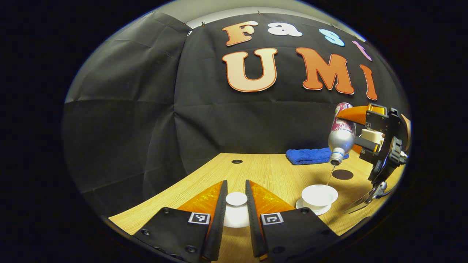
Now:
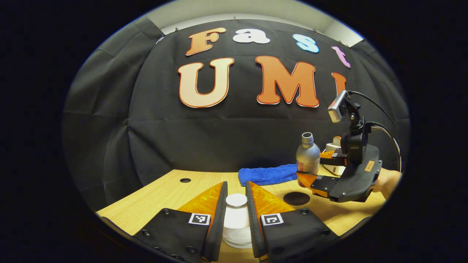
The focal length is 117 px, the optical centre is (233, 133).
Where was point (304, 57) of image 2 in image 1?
[334, 49]
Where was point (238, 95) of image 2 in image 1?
[286, 81]
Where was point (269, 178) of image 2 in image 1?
[316, 158]
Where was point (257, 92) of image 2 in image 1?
[302, 78]
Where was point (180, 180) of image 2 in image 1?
[232, 162]
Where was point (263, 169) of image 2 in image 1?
[309, 150]
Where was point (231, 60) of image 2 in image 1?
[274, 50]
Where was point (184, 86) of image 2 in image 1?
[231, 72]
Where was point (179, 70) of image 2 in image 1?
[223, 58]
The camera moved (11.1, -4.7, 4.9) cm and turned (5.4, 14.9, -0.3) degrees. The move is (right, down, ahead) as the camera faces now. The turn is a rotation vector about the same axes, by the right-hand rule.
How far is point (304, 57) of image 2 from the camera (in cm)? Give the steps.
Same point in image 1: (334, 49)
Lens distortion: too large to triangulate
Estimated depth ≈ 47.4 cm
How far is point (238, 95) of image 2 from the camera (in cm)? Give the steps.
Same point in image 1: (286, 81)
Lens distortion: too large to triangulate
Estimated depth ≈ 55.1 cm
